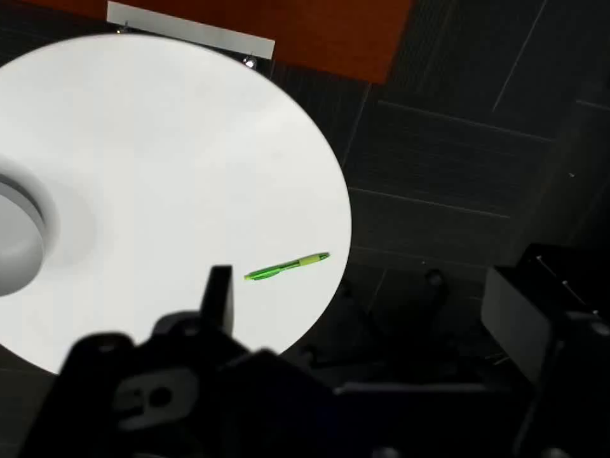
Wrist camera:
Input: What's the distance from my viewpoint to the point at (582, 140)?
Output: 170 centimeters
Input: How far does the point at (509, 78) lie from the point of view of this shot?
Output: 152 centimeters
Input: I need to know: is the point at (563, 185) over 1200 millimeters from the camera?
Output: Yes
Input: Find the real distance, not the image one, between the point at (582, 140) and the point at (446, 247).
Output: 58 centimeters
